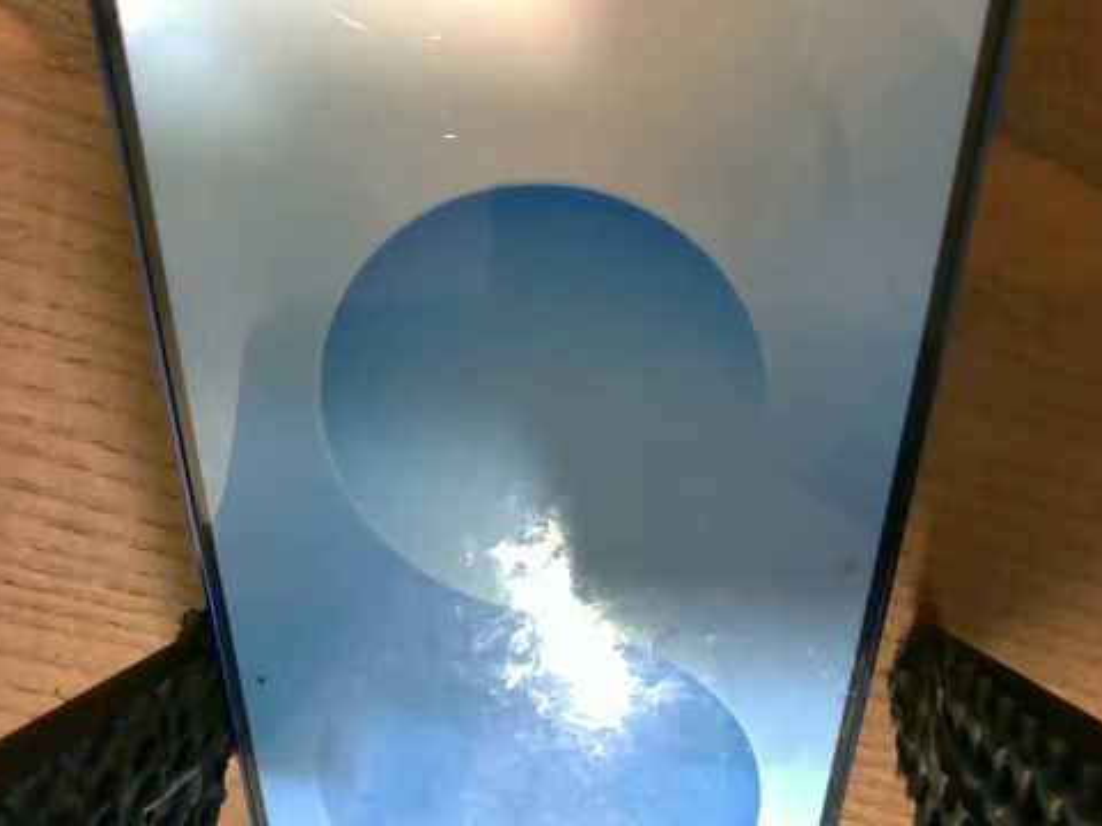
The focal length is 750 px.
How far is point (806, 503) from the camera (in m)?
0.083
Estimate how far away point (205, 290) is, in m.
0.075
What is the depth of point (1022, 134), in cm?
7.1
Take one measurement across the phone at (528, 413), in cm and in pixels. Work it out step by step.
Real size ≈ 8.2 cm
Edges: (173, 413), (926, 413)
Apparent size = 926 - 173 = 753 px
